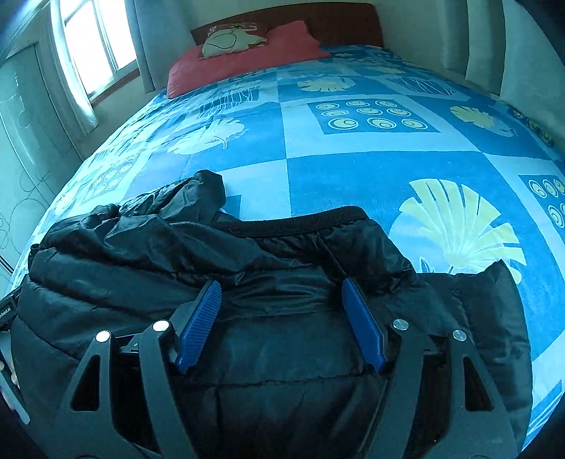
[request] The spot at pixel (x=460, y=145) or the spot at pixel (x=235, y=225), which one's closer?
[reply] spot at pixel (x=235, y=225)
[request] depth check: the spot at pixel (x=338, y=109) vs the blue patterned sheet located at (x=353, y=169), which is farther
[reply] spot at pixel (x=338, y=109)
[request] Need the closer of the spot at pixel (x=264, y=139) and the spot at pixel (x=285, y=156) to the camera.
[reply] spot at pixel (x=285, y=156)
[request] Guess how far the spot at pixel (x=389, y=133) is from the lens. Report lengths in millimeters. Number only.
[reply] 216
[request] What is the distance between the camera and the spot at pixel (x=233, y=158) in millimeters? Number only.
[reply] 233
